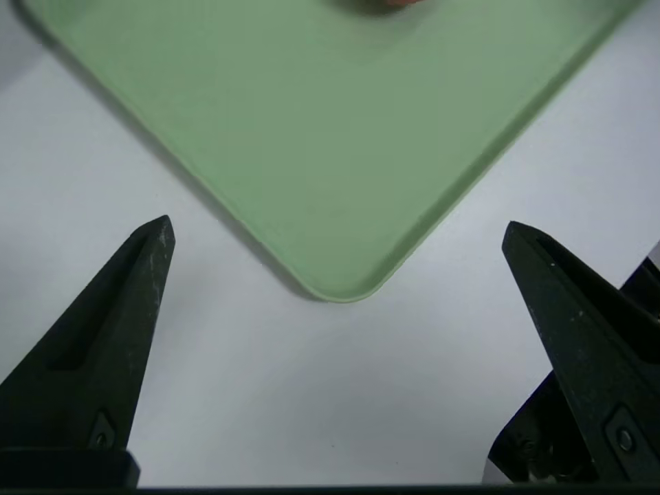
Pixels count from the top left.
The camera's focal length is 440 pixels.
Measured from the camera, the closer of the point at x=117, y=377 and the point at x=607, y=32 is the point at x=117, y=377.
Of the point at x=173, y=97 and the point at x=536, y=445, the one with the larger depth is the point at x=536, y=445.
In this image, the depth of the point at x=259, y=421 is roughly 0.265 m.
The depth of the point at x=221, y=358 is 0.259 m.
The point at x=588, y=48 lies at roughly 0.319 m from the camera.
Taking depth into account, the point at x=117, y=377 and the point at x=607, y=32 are 0.381 m apart.
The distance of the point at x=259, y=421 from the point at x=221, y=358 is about 0.046 m.
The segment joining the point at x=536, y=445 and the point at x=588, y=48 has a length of 0.359 m.
